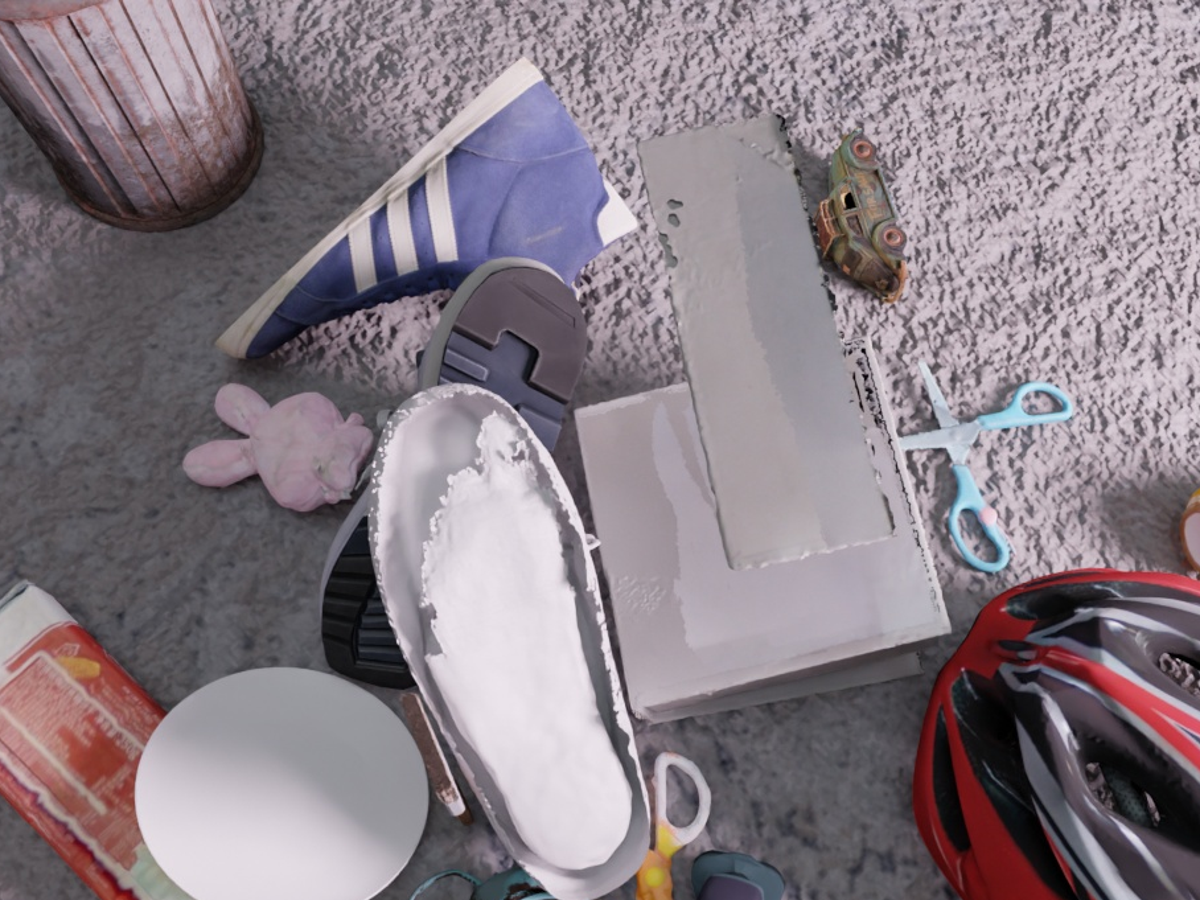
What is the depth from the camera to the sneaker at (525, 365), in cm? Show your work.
Opposite edges: (552, 269), (356, 681)
Physical size across the view ~ 23.8 cm
Apparent size = sqrt((552 - 356)**2 + (681 - 269)**2) = 456 px
Focal length ~ 1210 px
Distance = focal length * physical size / apparent size = 1210 * 23.8 / 456 = 63.2 cm
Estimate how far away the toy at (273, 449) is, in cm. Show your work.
Opposite edges: (189, 451), (351, 495)
Physical size across the view ~ 9.1 cm
Apparent size = sqrt((351 - 189)**2 + (495 - 451)**2) = 168 px
Distance = focal length * physical size / apparent size = 1210 * 9.1 / 168 = 65.5 cm
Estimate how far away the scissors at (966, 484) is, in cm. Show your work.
Opposite edges: (1031, 381), (985, 573)
Physical size across the view ~ 11.7 cm
Apparent size = sqrt((1031 - 985)**2 + (573 - 381)**2) = 197 px
Distance = focal length * physical size / apparent size = 1210 * 11.7 / 197 = 71.9 cm
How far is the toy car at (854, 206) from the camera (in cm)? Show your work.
Opposite edges: (841, 141), (896, 301)
Physical size across the view ~ 10.4 cm
Apparent size = sqrt((896 - 841)**2 + (301 - 141)**2) = 169 px
Distance = focal length * physical size / apparent size = 1210 * 10.4 / 169 = 74.5 cm
